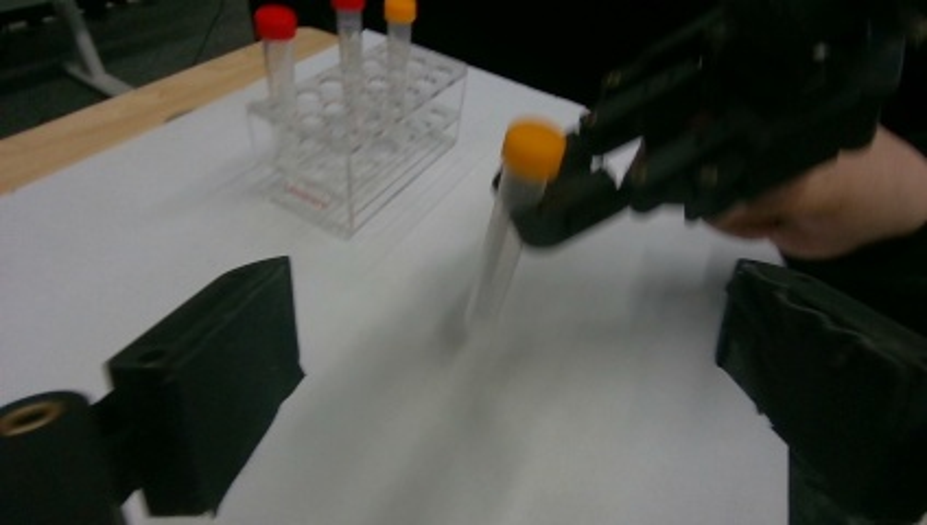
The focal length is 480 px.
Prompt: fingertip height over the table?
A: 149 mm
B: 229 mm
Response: A

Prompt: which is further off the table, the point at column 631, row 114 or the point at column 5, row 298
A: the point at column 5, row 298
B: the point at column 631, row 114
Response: B

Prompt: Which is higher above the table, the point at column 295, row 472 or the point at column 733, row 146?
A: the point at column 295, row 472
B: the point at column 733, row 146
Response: B

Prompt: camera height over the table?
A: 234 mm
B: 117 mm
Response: A

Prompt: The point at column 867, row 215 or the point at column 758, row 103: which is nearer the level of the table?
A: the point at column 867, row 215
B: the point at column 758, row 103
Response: A

